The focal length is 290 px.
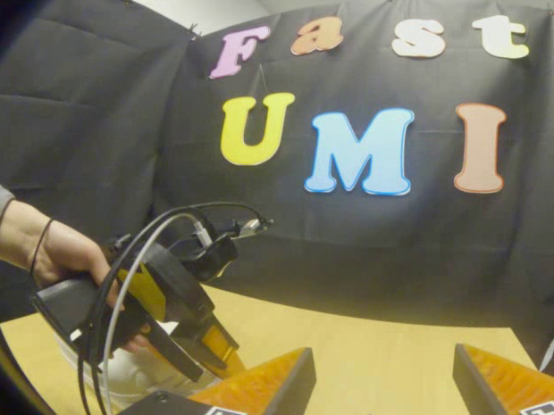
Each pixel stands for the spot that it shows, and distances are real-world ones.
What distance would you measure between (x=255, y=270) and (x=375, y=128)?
0.718 meters

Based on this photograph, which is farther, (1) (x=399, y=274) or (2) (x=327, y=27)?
(2) (x=327, y=27)

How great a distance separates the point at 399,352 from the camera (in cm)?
51.5

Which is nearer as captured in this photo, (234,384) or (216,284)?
(234,384)

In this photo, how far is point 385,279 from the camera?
818mm

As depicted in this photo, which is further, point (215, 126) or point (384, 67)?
point (215, 126)

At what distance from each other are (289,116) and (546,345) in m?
1.299

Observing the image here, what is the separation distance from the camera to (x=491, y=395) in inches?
2.44

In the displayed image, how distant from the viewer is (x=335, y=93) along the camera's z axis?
94.8 centimetres

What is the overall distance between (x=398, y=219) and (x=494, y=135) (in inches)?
16.79

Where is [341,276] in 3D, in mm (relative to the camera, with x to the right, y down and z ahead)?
(203, 255, 897)

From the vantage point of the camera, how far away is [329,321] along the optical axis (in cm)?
70.3

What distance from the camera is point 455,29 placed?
2.340 feet

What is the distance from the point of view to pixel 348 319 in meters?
0.711

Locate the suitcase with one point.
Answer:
[120, 372]

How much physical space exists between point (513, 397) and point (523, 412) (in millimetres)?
16

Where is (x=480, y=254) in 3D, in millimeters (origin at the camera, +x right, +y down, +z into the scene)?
(572, 157, 661)

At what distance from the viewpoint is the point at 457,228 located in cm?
70.3
